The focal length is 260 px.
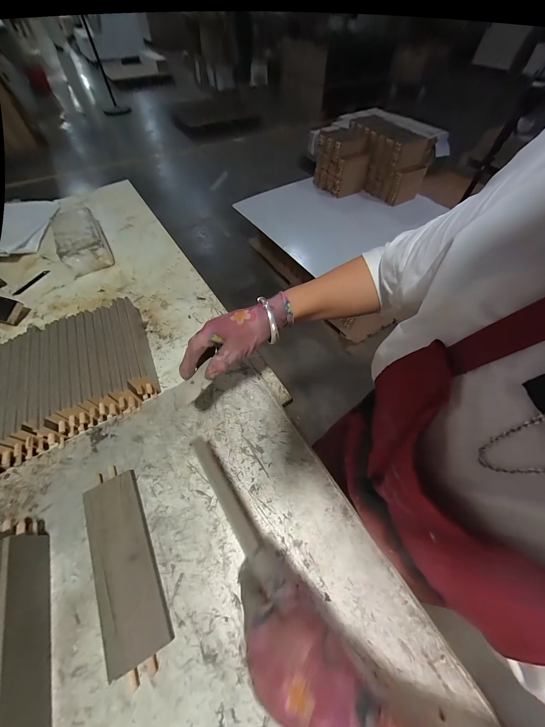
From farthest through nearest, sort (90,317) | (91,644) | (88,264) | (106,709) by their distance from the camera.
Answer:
(88,264)
(90,317)
(91,644)
(106,709)

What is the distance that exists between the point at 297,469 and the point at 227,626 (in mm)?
192

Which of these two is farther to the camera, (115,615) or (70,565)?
(70,565)

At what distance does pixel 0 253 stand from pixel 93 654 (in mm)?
856

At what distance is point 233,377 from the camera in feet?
1.55

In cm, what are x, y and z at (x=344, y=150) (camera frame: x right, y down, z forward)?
(36.9, -109.8, 133.9)

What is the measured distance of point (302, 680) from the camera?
0.20 m

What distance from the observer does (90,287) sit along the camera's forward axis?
645 millimetres

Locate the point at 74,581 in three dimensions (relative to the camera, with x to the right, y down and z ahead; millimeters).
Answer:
(-246, 270, 321)

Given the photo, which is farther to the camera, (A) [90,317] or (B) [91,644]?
(A) [90,317]

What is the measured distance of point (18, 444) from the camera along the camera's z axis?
0.39 metres

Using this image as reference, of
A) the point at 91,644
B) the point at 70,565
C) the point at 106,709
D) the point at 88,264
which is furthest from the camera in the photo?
the point at 88,264

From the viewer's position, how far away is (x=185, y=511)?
0.36 meters

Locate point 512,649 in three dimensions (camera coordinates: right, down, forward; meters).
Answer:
(0.153, 0.181, 0.165)

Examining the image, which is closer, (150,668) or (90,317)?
(150,668)

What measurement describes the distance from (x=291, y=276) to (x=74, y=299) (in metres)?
1.26

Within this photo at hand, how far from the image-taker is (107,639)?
28.1cm

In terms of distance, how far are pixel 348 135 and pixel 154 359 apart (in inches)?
57.40

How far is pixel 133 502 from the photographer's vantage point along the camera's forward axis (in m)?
0.36

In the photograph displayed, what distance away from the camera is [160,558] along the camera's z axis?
13.09 inches

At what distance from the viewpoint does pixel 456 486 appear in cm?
18.3

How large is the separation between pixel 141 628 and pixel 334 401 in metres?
1.31

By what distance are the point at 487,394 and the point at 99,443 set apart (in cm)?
49.9
